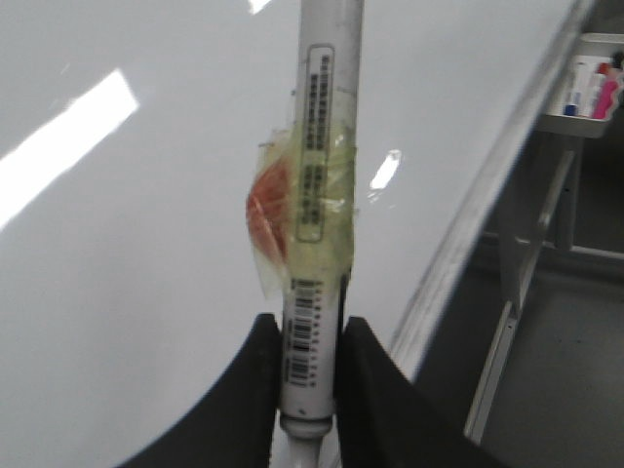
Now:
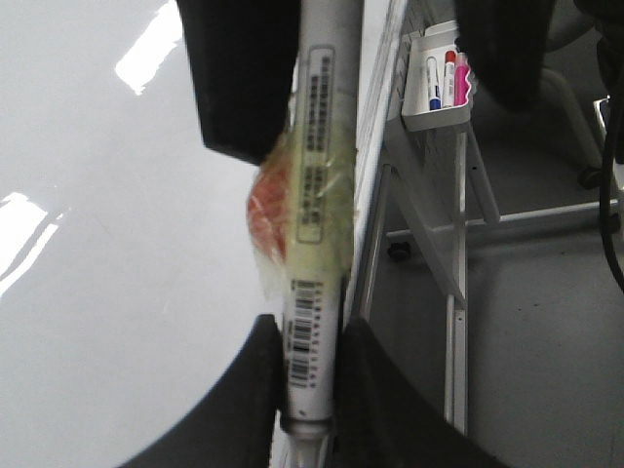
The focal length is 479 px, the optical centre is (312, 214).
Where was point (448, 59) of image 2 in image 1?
[599, 71]
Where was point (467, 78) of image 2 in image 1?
[613, 95]
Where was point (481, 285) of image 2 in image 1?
[528, 305]
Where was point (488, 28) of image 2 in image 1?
moved
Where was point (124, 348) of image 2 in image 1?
hidden
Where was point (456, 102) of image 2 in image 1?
[594, 115]
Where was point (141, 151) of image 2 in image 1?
hidden
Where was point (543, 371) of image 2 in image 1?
[563, 406]
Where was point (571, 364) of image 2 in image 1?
[594, 409]
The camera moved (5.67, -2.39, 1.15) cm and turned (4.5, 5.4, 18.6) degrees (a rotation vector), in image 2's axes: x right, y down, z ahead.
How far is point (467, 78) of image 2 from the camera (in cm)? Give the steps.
In image 1: (613, 95)
Lens distortion: small
With the camera's turn undone = (613, 95) rotated by (-4.5, -5.4, -18.6) degrees = (505, 62)
Disparity in x = 505 − 467 = 38 px
Pixels from centre = 505 − 312 = 193 px
Depth = (focal length × move right − pixels from centre × move ahead) / disparity = (479 × 5.67 − 193 × 1.15) / 38 = (2715.93 − 221.95) / 38 = 2493.98 / 38 = 65.6 cm
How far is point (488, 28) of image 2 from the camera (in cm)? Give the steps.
In image 1: it moved, so can't triangulate
Estimated depth ≈ 8.4 cm
